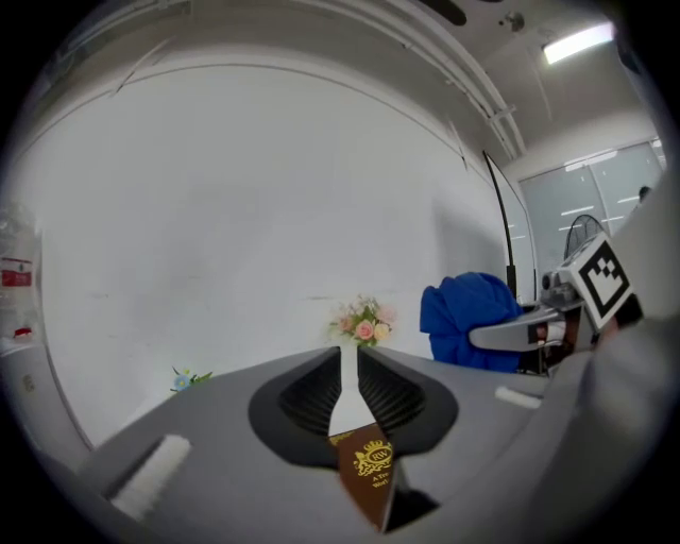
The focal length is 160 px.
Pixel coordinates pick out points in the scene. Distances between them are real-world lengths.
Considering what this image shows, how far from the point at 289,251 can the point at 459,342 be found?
41.9cm

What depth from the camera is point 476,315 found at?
0.429ft

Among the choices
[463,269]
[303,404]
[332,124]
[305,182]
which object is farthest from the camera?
[463,269]

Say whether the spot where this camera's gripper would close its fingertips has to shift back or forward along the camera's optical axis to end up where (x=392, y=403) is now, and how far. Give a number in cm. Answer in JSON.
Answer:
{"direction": "back", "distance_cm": 3.9}

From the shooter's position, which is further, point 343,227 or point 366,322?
point 343,227

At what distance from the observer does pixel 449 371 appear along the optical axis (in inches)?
2.57

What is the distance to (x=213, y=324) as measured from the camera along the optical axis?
0.335 metres

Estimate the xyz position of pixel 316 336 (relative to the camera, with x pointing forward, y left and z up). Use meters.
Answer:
(0.439, 0.073, -0.191)

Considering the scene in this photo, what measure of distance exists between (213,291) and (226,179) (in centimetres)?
32.4

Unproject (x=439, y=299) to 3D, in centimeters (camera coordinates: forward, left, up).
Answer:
(16.9, -11.5, -3.4)

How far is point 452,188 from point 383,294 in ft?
2.875

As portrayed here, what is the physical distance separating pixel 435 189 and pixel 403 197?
29.4cm

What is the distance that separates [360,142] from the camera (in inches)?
22.61

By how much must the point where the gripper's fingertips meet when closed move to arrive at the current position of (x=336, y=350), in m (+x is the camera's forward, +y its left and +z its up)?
(-0.007, 0.011, -0.002)

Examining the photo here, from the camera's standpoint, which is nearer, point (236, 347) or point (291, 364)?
point (291, 364)

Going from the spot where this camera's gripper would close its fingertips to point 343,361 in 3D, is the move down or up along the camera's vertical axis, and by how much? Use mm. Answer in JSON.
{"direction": "down", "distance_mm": 235}

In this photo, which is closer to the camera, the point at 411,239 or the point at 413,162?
the point at 411,239

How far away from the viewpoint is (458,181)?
0.899 metres

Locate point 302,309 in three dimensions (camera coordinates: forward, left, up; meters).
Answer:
(0.431, 0.109, -0.110)

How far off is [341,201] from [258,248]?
302 mm

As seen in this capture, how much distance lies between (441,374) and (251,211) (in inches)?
19.60

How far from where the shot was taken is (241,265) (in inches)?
14.93

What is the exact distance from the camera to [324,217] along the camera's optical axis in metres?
0.481

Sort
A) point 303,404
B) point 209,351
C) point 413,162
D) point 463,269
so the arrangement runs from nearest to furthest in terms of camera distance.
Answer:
1. point 303,404
2. point 209,351
3. point 413,162
4. point 463,269

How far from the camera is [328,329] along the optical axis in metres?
0.454

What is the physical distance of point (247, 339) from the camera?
365mm

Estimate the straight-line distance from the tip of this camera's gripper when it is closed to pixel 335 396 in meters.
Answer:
0.041
